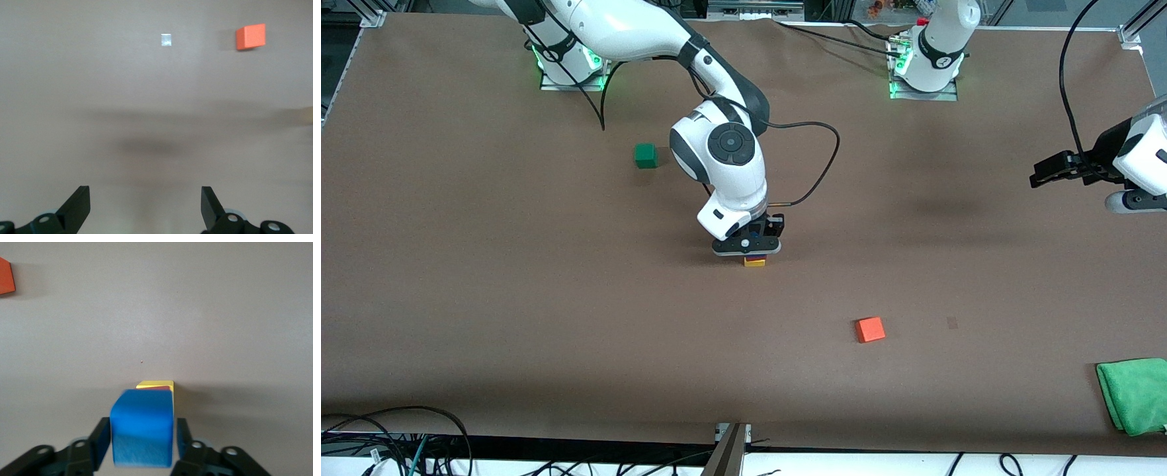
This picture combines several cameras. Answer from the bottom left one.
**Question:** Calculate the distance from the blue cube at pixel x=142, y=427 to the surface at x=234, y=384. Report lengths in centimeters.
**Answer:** 19.3cm

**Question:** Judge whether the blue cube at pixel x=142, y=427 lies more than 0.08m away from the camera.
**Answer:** yes

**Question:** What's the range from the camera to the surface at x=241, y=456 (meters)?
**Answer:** 0.102m

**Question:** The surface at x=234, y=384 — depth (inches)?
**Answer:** 11.2in

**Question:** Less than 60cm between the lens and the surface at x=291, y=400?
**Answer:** yes

